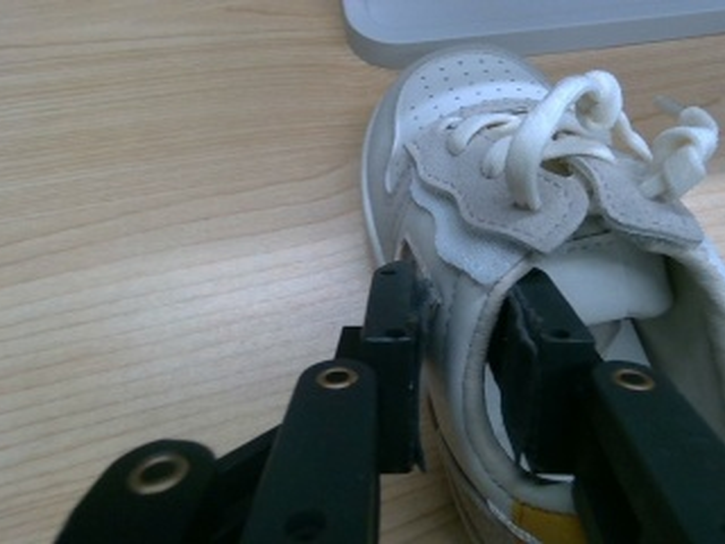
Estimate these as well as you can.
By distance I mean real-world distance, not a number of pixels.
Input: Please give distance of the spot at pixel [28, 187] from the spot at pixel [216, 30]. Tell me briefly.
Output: Looks like 9.7 cm.
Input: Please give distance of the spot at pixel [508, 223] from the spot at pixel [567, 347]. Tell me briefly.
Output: Looks like 2.6 cm.
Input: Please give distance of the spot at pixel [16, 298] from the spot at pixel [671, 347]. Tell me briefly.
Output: Looks like 18.7 cm.
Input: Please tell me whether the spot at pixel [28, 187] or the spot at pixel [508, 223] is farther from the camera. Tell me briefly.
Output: the spot at pixel [28, 187]
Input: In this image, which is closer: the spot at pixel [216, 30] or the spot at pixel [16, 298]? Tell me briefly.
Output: I'd say the spot at pixel [16, 298].
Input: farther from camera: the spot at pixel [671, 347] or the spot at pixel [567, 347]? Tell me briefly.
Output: The spot at pixel [671, 347] lies farther out.
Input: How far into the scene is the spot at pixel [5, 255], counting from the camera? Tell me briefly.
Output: It's about 17.2 cm away.
